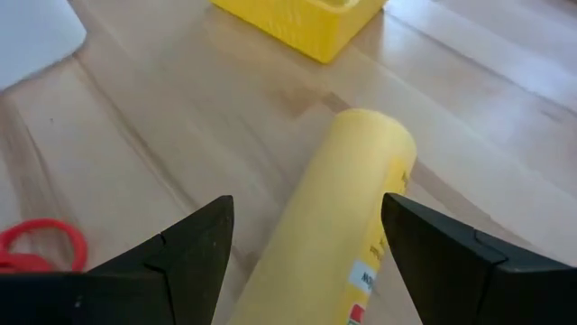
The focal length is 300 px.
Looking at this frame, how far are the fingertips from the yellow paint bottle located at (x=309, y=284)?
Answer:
Approximately 3 centimeters
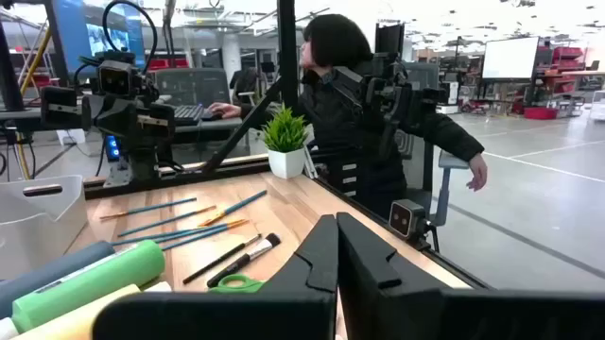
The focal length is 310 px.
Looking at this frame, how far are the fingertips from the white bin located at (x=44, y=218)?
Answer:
Approximately 44 centimeters
